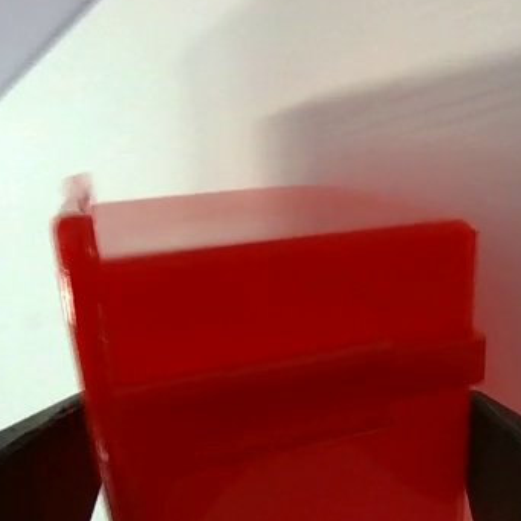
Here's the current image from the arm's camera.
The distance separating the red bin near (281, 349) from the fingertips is 0.04 m.
